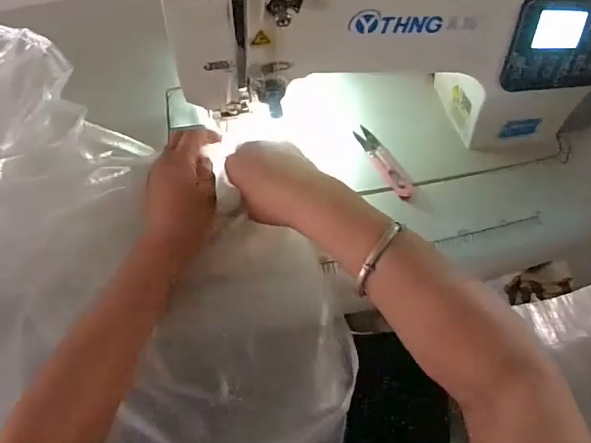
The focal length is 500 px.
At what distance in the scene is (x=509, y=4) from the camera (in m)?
0.367

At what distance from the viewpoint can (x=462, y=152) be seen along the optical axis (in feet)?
1.717

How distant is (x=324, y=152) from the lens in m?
0.514

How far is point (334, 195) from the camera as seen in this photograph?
394mm

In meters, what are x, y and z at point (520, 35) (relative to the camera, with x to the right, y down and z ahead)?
(0.208, -0.150, 0.383)

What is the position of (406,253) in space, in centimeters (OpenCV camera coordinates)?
(8.1, 2.5, 35.3)

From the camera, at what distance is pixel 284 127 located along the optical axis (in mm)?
529

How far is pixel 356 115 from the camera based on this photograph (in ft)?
1.802

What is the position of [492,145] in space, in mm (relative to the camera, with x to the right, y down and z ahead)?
(228, -77, 528)

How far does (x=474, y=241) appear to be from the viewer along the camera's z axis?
0.481 metres

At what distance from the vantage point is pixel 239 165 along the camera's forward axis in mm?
440

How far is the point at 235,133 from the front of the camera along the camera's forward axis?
515 millimetres
